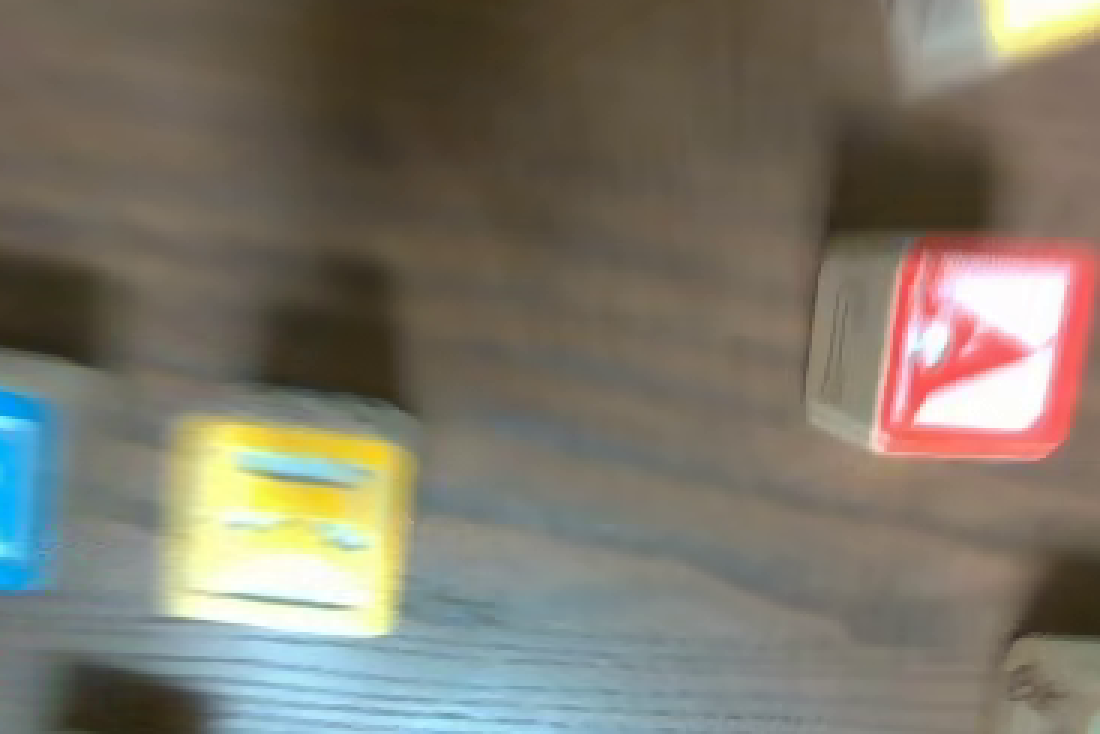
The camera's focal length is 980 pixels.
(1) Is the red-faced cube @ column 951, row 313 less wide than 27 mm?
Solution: No.
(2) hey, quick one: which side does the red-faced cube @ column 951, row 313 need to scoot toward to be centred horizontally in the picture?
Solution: Left.
